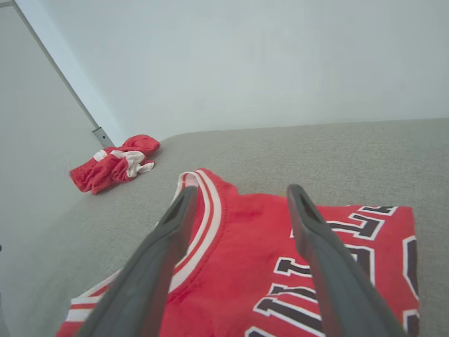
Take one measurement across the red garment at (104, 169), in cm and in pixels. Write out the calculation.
Real size ~ 17.9 cm
Opposite edges: (74, 182), (158, 147)
Apparent size = sqrt((158 - 74)**2 + (182 - 147)**2) = 91 px
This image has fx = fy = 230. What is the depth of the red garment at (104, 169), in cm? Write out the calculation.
Distance from the camera = focal length * real size / apparent size = 230 * 17.9 / 91 = 45.2 cm
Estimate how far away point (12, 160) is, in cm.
78.6
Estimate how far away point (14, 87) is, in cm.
77.3
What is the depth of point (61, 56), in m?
0.873
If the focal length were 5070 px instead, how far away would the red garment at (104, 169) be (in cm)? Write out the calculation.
Distance from the camera = focal length * real size / apparent size = 5070 * 17.9 / 91 = 997.3 cm
